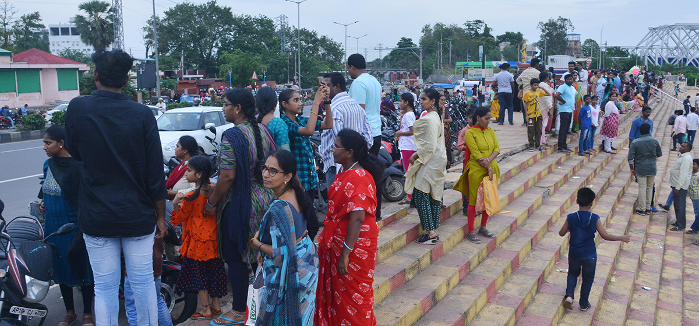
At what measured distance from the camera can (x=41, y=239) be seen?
4.16m

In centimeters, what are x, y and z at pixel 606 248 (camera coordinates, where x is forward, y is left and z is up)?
(728, -379, -126)

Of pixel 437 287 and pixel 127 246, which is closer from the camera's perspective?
pixel 127 246

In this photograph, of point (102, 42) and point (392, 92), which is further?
point (102, 42)

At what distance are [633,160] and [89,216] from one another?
10.3 meters

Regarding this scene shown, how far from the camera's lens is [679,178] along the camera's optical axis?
932cm

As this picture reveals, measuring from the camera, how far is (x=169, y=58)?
2302 inches

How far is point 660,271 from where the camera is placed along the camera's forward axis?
7.58 meters

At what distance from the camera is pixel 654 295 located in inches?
257

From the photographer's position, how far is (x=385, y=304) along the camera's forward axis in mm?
4047

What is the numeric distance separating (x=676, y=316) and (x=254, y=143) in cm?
577

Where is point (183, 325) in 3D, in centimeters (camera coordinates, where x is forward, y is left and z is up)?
(343, 116, -113)

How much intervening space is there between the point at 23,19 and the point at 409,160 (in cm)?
7116

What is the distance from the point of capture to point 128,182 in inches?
105

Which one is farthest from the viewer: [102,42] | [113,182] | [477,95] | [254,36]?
[254,36]

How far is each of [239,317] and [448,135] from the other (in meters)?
5.39

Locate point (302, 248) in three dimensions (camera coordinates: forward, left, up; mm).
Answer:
(2842, 274, -494)

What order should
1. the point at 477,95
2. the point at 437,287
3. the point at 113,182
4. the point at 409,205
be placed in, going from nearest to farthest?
the point at 113,182 → the point at 437,287 → the point at 409,205 → the point at 477,95

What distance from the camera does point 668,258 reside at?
8508 millimetres

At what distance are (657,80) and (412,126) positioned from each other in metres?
46.5

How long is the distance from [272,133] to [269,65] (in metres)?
45.9

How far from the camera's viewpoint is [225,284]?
3717 mm

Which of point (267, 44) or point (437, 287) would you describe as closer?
point (437, 287)
